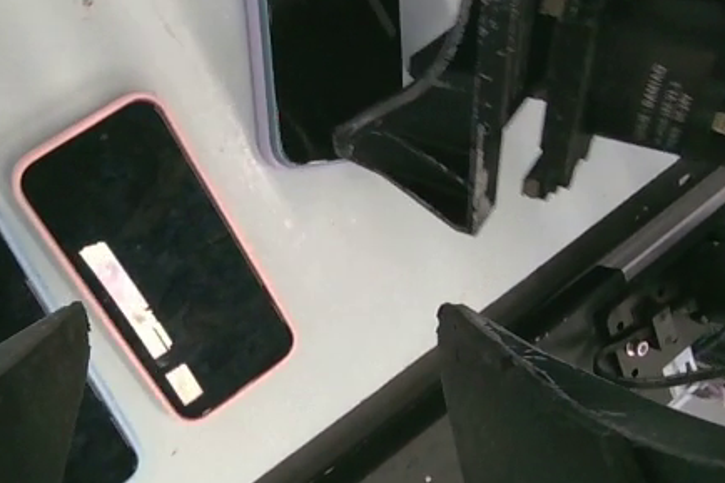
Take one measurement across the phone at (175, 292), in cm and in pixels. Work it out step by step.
Real size ≈ 14.7 cm
Edge pixels: (76, 126), (235, 393)
Size in pixels = √((235 − 76)² + (393 − 126)²) = 311 px
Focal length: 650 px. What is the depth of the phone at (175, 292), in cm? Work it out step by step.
Distance from the camera = focal length × real size / size in pixels = 650 × 14.7 / 311 = 30.7 cm
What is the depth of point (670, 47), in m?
0.20
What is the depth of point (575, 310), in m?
0.42
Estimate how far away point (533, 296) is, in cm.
40.8
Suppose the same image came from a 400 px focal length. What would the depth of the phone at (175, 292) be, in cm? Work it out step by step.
Distance from the camera = focal length × real size / size in pixels = 400 × 14.7 / 311 = 18.9 cm
